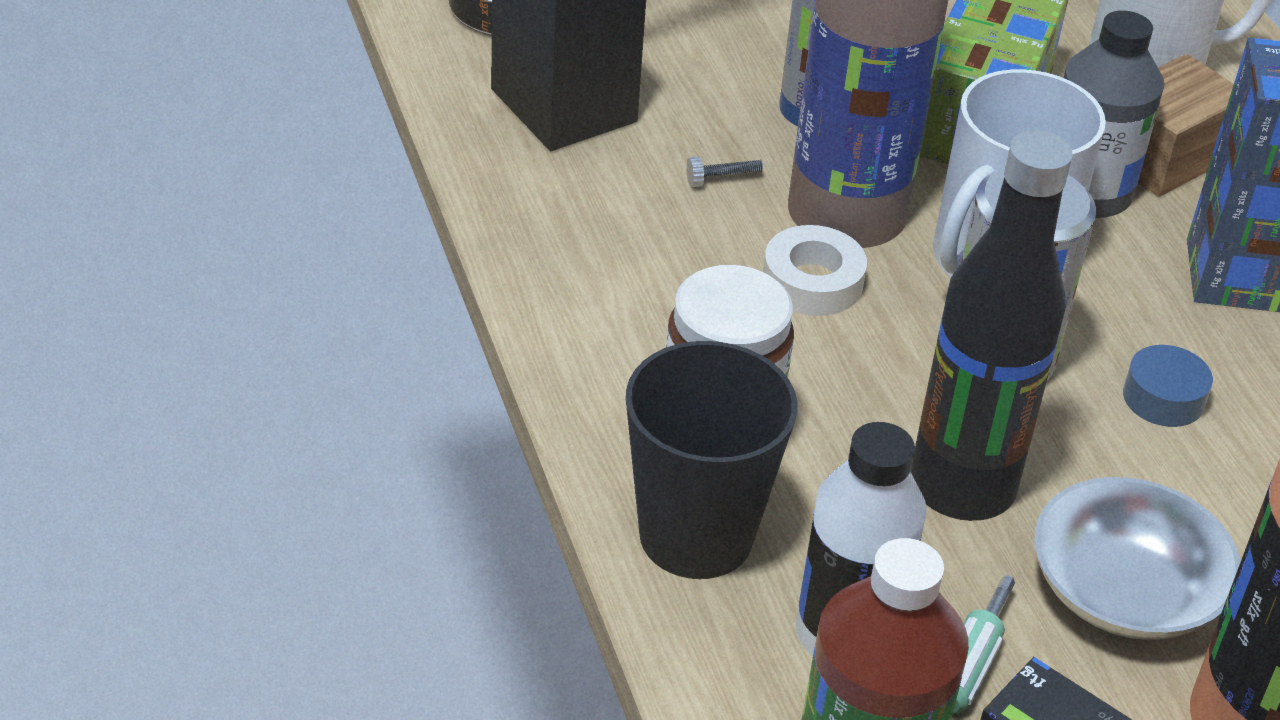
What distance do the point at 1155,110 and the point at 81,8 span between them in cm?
199.2

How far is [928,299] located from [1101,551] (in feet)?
0.705

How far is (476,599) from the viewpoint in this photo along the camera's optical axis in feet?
7.387

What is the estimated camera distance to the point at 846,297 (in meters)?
1.288

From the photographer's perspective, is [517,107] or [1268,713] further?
[517,107]

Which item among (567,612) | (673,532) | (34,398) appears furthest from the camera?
(34,398)

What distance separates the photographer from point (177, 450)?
2.380 metres

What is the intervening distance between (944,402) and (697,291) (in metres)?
0.142

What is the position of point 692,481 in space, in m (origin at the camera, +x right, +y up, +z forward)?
(0.026, -0.060, 1.070)

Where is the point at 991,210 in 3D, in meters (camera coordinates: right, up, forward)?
(0.191, 0.081, 1.180)

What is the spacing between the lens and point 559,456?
1194mm

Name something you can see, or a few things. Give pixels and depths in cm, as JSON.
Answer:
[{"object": "bowl", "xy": [1135, 557], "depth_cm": 115.9}]

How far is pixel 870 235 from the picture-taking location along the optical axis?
133.3 centimetres

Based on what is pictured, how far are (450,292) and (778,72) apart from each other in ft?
3.862

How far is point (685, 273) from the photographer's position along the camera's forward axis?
1.312 m

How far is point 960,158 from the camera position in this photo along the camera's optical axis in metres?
1.275

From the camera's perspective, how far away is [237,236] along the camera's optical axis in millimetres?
2646

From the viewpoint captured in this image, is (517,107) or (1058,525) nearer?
(1058,525)
